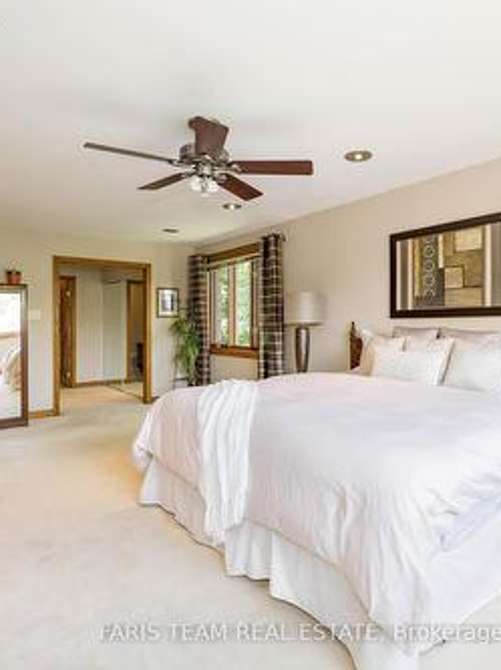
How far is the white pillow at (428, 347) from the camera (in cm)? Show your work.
Edges: (403, 346), (453, 346)
Real size ≈ 37.8 cm
Size in pixels = 453 - 403 = 50 px
Focal length ≈ 460 px
Depth = focal length · real size / size in pixels = 460 · 37.8 / 50 = 347.8 cm
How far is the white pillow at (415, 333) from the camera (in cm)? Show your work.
Edges: (391, 331), (438, 333)
Real size ≈ 39.8 cm
Size in pixels = √((438 - 391)² + (333 - 331)²) = 47 px
Depth = focal length · real size / size in pixels = 460 · 39.8 / 47 = 389.5 cm
